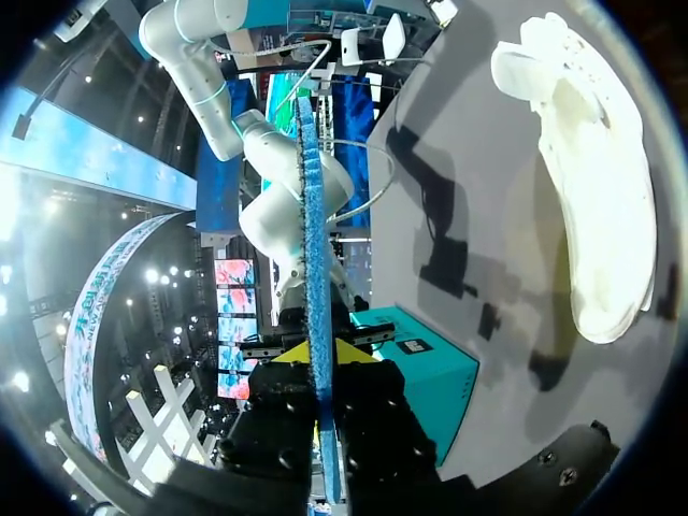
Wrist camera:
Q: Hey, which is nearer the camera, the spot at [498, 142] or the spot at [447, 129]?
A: the spot at [498, 142]
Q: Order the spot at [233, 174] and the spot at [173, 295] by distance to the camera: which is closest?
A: the spot at [233, 174]
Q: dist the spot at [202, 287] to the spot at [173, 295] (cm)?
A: roughly 132 cm
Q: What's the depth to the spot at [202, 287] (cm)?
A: roughly 595 cm
